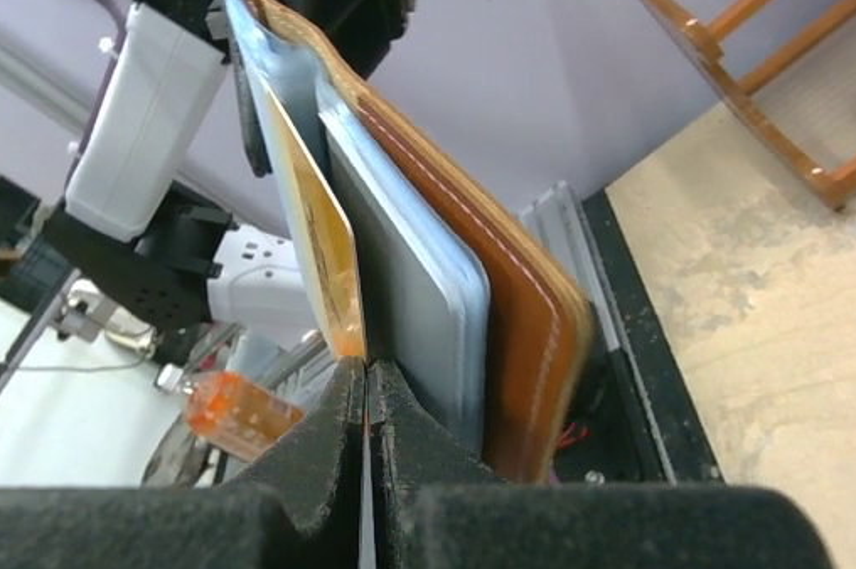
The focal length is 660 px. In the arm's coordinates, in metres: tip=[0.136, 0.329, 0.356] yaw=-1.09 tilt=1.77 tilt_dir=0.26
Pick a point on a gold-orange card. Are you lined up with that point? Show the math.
Gold-orange card: pixel (324, 246)
Where the gripper would land, going straight down: (366, 366)
Error right in the image ≈ 0.013 m, ignoring height (the point only appears left of the landing spot because of the viewpoint)
Error up in the image ≈ 0.008 m
Image right, in the arm's axes = (cos(yaw), sin(yaw)) = (cos(-1.09), sin(-1.09)) = (0.462, -0.887)
Image up, in the arm's axes = (-sin(yaw), cos(yaw)) = (0.887, 0.462)
Move = error right · image right + error up · image up = 0.013 · (0.462, -0.887) + 0.008 · (0.887, 0.462) = (0.013, -0.008) m
New position = tip + move = (0.136, 0.329) + (0.013, -0.008) = (0.149, 0.321) m
Distance to move = √(0.013² + (-0.008)²) = 0.015 m
Lined up (within 0.02 m)? 0.015 < 0.02, so yes
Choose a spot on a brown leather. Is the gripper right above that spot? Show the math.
Brown leather: pixel (541, 322)
Where the gripper would land, going straight down: (366, 366)
Error right in the image ≈ 0.045 m
Error up in the image ≈ -0.034 m, ignoring height (the point only appears above the landing spot because of the viewpoint)
Image right, in the arm's axes = (cos(yaw), sin(yaw)) = (cos(-1.09), sin(-1.09)) = (0.462, -0.887)
Image up, in the arm's axes = (-sin(yaw), cos(yaw)) = (0.887, 0.462)
Move = error right · image right + error up · image up = 0.045 · (0.462, -0.887) + (-0.034) · (0.887, 0.462) = (-0.009, -0.056) m
New position = tip + move = (0.136, 0.329) + (-0.009, -0.056) = (0.127, 0.273) m
Distance to move = √((-0.009)² + (-0.056)²) = 0.057 m
Lined up (within 0.02 m)? 0.057 ≥ 0.02, so no
